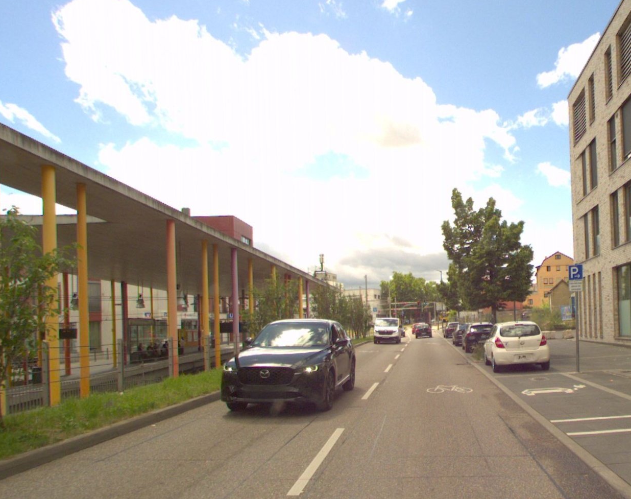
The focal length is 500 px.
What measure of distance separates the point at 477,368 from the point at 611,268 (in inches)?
410

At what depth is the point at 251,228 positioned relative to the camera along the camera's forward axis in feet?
252

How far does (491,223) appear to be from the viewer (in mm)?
18358

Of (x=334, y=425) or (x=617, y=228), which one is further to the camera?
(x=617, y=228)

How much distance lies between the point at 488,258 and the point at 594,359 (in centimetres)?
539

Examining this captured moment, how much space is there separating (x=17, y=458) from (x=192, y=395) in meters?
4.22

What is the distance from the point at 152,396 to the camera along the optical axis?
9610mm

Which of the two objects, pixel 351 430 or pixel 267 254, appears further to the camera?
pixel 267 254

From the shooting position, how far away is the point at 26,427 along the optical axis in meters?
7.38

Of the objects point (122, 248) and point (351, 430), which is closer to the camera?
point (351, 430)

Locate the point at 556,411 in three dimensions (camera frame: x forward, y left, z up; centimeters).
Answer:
(719, -390, -257)

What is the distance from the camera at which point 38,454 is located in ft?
20.0

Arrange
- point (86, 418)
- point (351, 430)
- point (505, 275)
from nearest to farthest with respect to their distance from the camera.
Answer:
point (351, 430) < point (86, 418) < point (505, 275)

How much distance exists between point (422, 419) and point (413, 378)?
6094 millimetres

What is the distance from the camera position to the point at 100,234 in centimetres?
2331

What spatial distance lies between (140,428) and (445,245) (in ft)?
48.0

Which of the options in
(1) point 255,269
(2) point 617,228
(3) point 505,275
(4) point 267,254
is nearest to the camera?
(3) point 505,275

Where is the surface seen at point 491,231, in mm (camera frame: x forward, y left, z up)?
(18399, -6822, 753)

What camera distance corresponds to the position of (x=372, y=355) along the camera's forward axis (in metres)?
23.3

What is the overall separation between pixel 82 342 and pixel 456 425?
12.2m

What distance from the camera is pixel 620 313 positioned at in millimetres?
20110

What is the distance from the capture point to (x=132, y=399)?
9.35 m

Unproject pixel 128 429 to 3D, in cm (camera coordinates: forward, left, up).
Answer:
(759, 257, -256)
